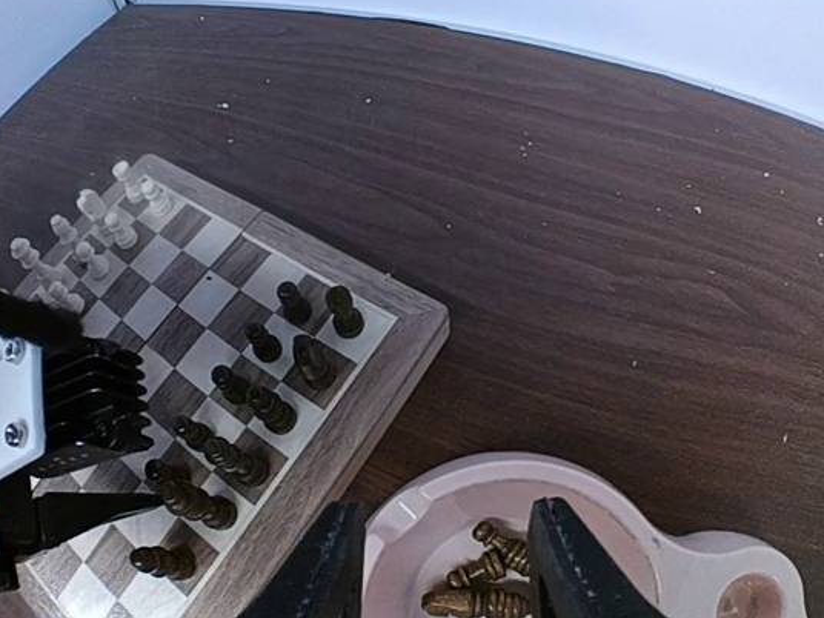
- In the wrist-mounted camera's frame, is an up or a down shift needed to point at the dark pawn located at [159, 561]?
- Down.
- Relative to where the hand is now, is the board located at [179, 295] left or right?
- Left.
- Along the approach axis only, how far from the fingertips to the dark pawn located at [159, 561]? A rough figure will do.
- 4 cm.
- Sideways move to line up with the dark pawn located at [159, 561], please. A rough figure will do.
- 12 cm left.
